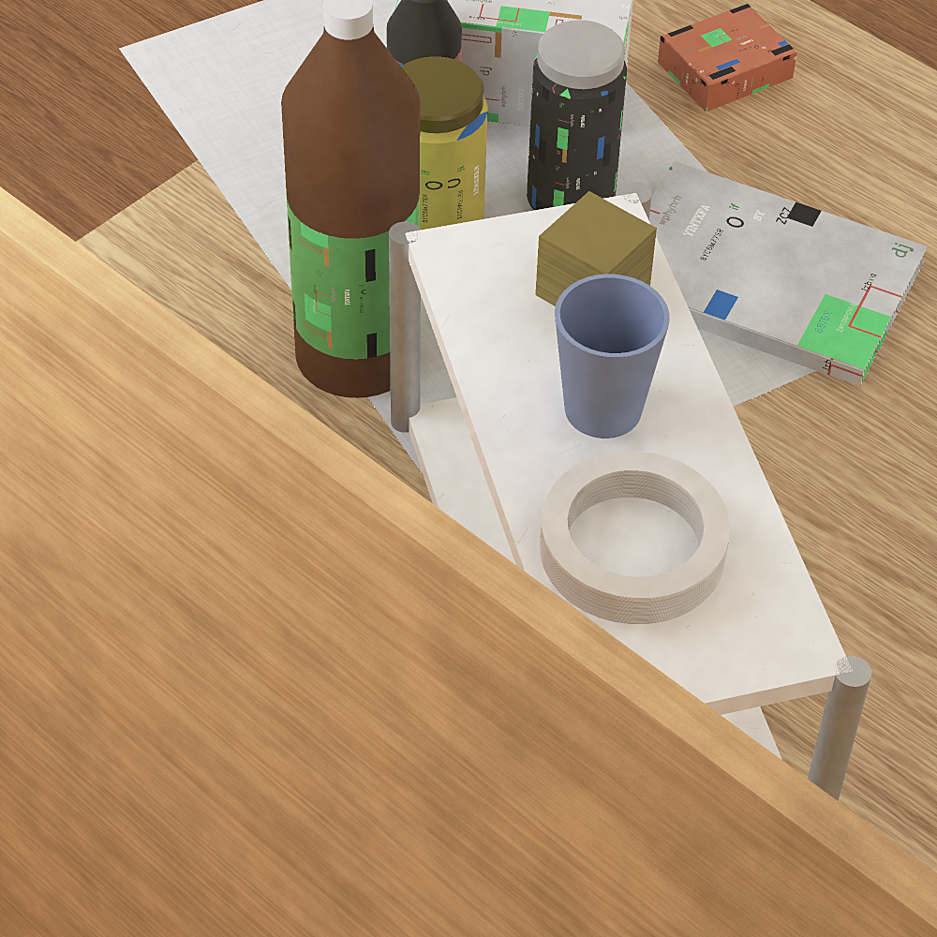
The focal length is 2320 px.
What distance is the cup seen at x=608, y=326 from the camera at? 4.5 ft
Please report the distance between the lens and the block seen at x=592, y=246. 4.6 ft
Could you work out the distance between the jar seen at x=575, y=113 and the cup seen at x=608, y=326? 1.1 ft
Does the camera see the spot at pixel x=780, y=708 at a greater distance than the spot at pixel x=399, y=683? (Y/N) Y
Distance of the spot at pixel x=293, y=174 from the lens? 4.9 ft
